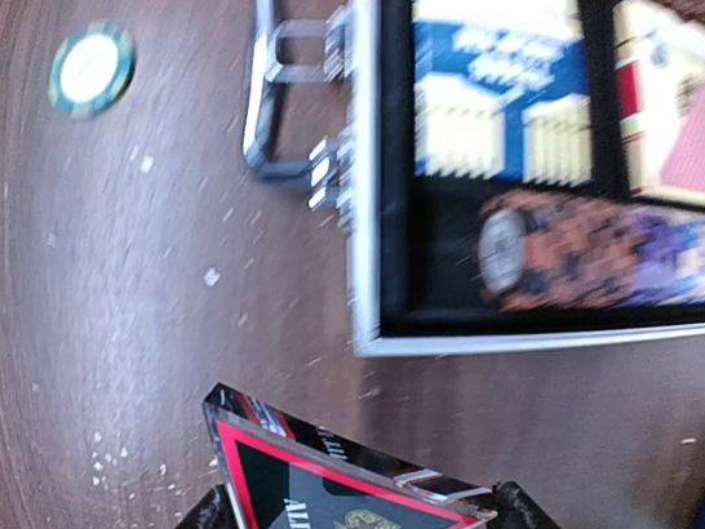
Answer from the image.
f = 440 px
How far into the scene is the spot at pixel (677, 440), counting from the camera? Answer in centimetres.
18.5 centimetres
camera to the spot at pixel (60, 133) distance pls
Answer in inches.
5.8 inches
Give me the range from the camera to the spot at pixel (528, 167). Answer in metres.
0.140 metres
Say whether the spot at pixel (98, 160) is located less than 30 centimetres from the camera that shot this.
yes
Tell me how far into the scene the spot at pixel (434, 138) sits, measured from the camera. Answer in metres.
0.136 metres
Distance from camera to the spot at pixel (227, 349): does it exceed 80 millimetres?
yes
